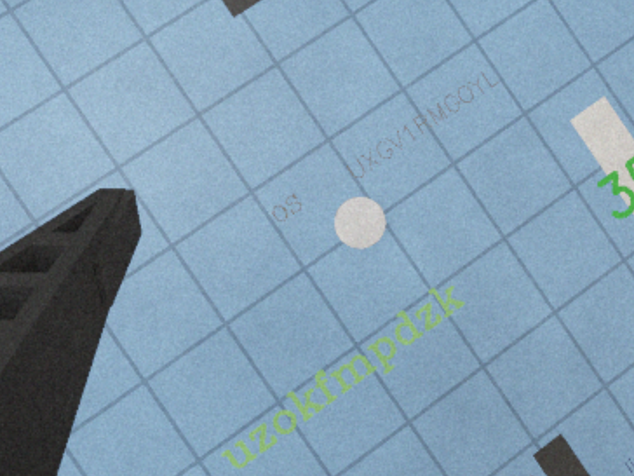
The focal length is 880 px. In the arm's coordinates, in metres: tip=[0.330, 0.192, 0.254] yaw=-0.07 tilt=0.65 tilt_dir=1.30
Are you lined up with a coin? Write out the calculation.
Coin: pixel (359, 222)
Going straight down, the gripper lands at: (326, 208)
Error right in the image ≈ 0.011 m
Error up in the image ≈ -0.005 m
Image right, in the arm's axes = (cos(yaw), sin(yaw)) = (cos(-0.07), sin(-0.07)) = (0.998, -0.070)
Image up, in the arm's axes = (-sin(yaw), cos(yaw)) = (0.070, 0.998)
Move = error right × image right + error up × image up = 0.011 × (0.998, -0.070) + (-0.005) × (0.070, 0.998) = (0.011, -0.006) m
Goal = tip + move = (0.330, 0.192) + (0.011, -0.006) = (0.341, 0.186) m
Length of the move = √(0.011² + (-0.006)²) = 0.013 m
Lined up (within 0.02 m)? 0.013 < 0.02, so yes
